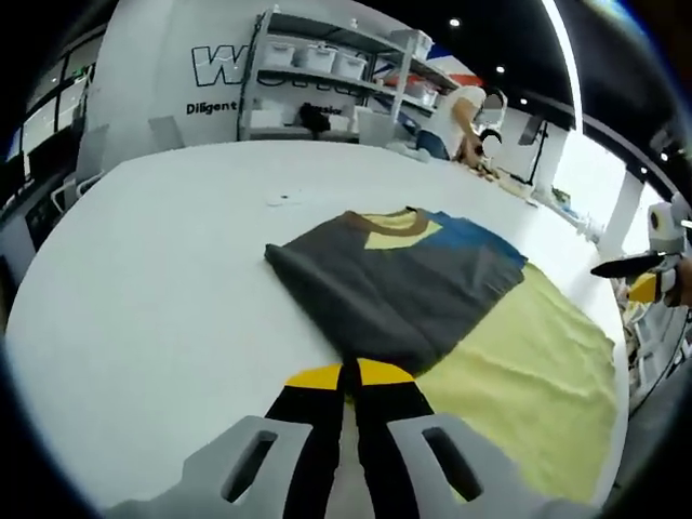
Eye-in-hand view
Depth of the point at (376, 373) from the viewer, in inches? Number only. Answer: 3.3
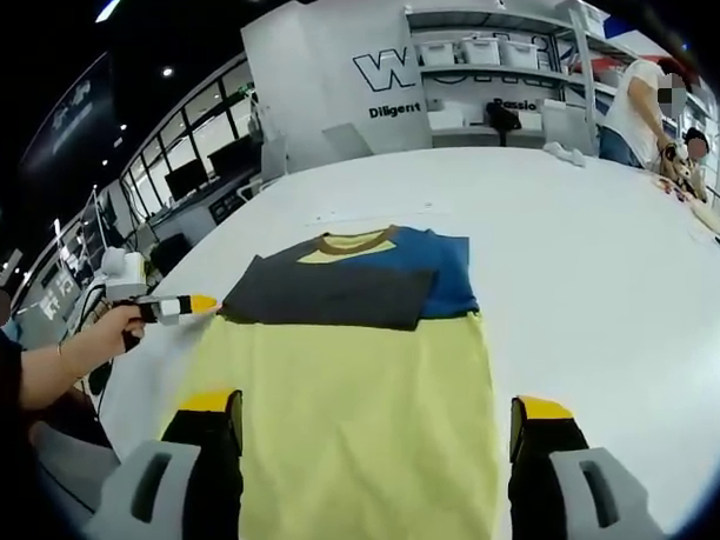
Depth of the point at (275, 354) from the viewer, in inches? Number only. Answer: 9.8
